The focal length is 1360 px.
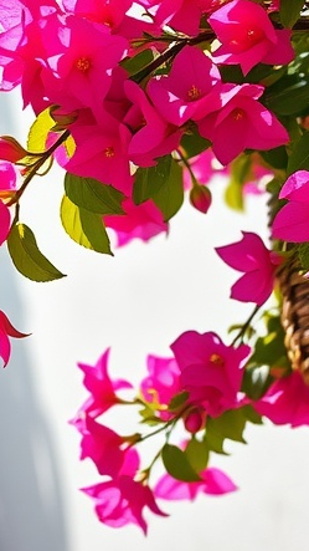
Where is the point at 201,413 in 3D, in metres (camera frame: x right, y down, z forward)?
(0.03, 0.08, 0.79)

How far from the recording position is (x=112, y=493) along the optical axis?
2.61 ft

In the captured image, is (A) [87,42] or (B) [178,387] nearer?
(A) [87,42]

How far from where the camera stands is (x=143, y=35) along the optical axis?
26.0 inches

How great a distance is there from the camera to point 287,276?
2.37 ft

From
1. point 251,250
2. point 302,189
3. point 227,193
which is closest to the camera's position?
point 302,189

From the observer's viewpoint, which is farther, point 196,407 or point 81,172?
point 196,407

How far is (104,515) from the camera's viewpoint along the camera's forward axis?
2.59 feet

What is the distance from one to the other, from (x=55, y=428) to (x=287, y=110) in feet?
3.67

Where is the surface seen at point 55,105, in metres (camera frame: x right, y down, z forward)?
(-0.05, -0.08, 0.64)

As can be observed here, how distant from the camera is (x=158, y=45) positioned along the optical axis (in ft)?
2.24

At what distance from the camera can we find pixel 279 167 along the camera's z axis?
2.44 feet

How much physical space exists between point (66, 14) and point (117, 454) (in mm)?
272

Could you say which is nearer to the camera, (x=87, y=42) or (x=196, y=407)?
(x=87, y=42)

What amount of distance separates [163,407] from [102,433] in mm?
42

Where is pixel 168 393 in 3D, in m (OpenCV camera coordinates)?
(0.01, 0.07, 0.81)

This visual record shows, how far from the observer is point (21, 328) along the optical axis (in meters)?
1.90

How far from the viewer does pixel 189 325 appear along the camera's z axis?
1.40 m

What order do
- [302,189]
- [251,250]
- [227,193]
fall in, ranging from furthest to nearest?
1. [227,193]
2. [251,250]
3. [302,189]

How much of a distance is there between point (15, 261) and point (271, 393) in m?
0.20

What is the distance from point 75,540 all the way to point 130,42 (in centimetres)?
114

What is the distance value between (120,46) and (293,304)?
17cm

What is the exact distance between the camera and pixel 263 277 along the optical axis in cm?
74
